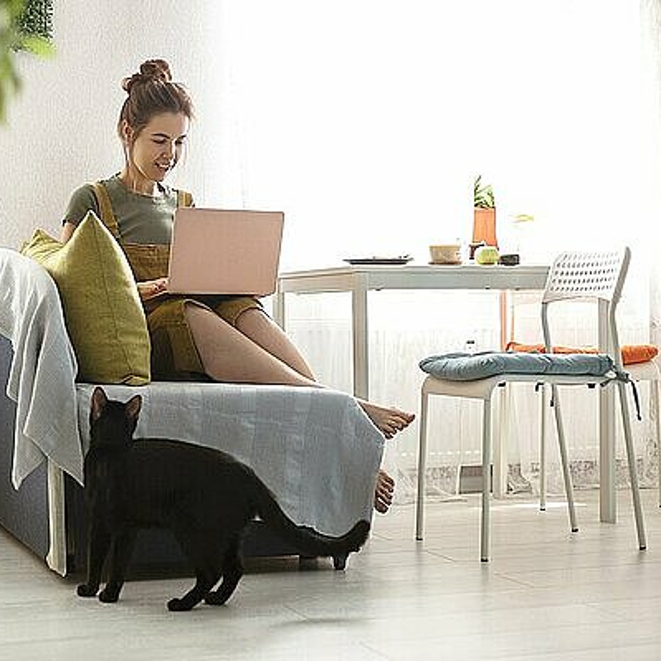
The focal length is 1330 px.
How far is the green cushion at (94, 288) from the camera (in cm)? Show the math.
Opposite edges: (75, 227), (146, 384)
Actual size ~ 38.2 cm
Size in pixels = sqrt((146 - 75)**2 + (384 - 227)**2) = 172 px
Distance from the camera = focal length * actual size / size in pixels = 1330 * 38.2 / 172 = 295.4 cm
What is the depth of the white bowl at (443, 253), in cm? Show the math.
Opposite edges: (428, 253), (461, 253)
Actual size ~ 8.8 cm
Size in pixels = 461 - 428 = 33 px
Distance from the camera = focal length * actual size / size in pixels = 1330 * 8.8 / 33 = 354.7 cm
